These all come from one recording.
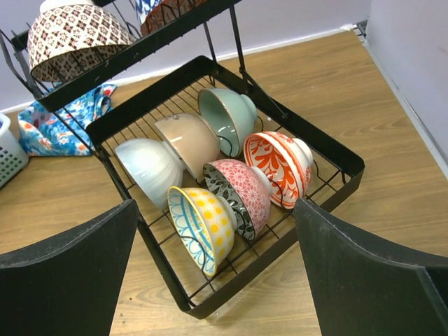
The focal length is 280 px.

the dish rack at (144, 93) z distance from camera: 55 cm
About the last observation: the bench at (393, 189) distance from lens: 39 cm
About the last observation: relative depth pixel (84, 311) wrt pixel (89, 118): -50 cm
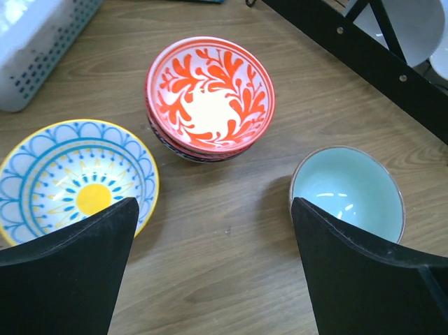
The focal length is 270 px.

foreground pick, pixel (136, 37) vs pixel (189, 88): Pixel (189, 88)
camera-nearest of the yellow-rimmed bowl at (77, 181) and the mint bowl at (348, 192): The yellow-rimmed bowl
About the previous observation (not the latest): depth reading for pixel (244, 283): 33 cm
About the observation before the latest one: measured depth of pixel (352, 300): 8 cm
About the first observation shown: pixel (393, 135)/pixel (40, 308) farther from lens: Pixel (393, 135)
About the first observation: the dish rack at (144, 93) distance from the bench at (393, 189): 47 cm
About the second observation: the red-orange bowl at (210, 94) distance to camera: 29 cm
